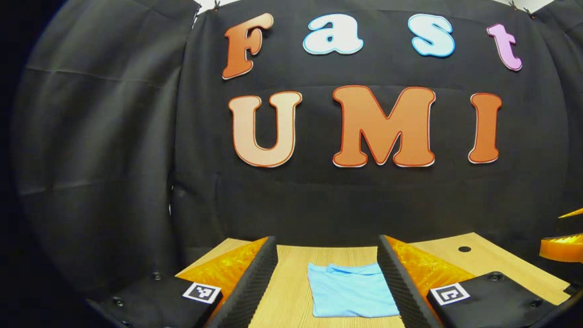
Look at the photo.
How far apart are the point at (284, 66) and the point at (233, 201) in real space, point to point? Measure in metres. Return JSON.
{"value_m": 0.661}

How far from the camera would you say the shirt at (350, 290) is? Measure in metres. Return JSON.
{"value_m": 0.491}

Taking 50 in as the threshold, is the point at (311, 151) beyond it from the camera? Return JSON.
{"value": false}

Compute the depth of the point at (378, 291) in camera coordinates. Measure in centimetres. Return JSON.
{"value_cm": 47.2}

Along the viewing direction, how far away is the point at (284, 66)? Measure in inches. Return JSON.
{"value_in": 29.7}

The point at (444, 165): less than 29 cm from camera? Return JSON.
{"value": false}

